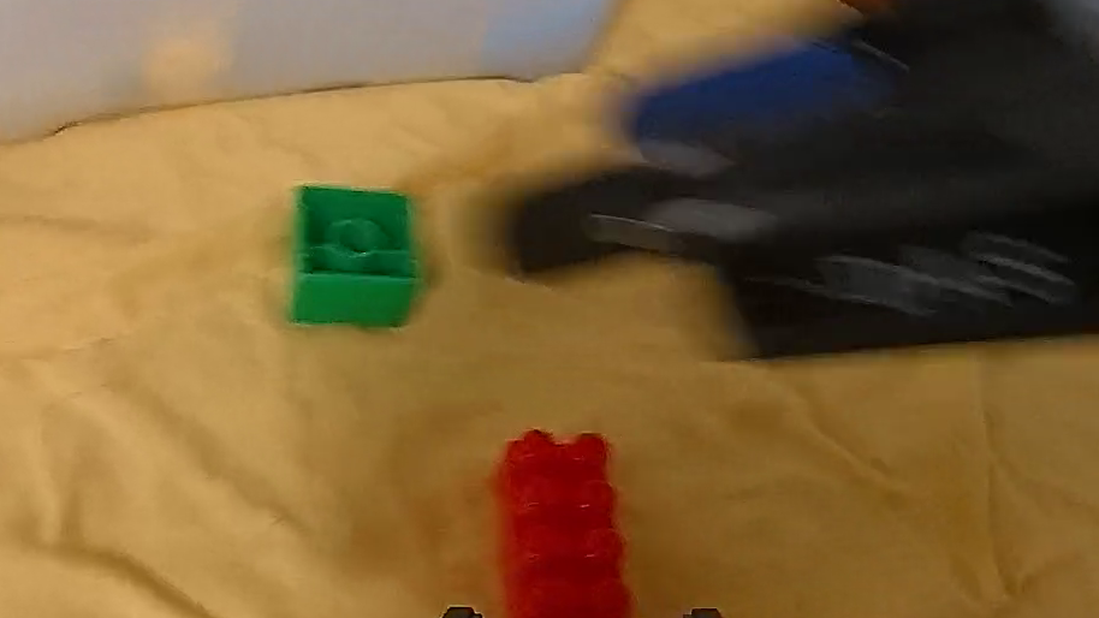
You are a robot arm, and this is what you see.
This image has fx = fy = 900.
The green square brick at (x=357, y=271) is approximately 1.3 in in width.
